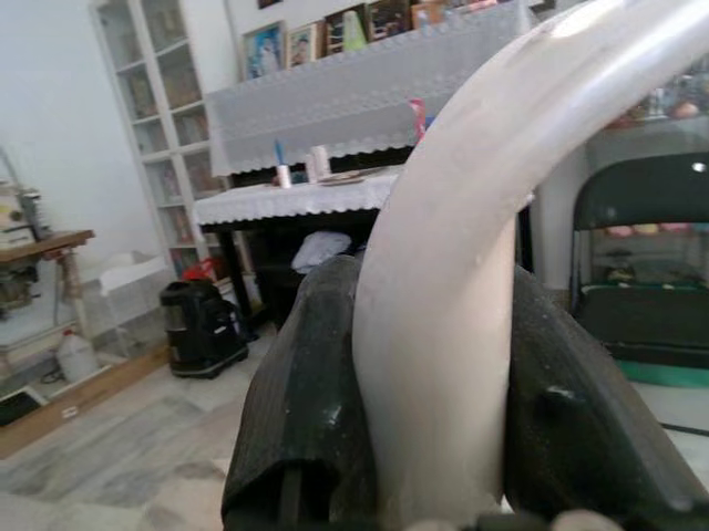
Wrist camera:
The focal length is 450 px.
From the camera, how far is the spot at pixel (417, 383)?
5.7 centimeters.
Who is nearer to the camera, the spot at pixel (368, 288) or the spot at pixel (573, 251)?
The spot at pixel (368, 288).
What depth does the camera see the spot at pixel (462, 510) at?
6.4 centimeters.
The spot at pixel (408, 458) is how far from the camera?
6.1 centimeters.
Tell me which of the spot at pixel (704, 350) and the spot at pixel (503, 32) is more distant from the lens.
The spot at pixel (503, 32).
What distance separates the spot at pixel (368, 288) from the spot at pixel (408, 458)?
2.4 centimeters.
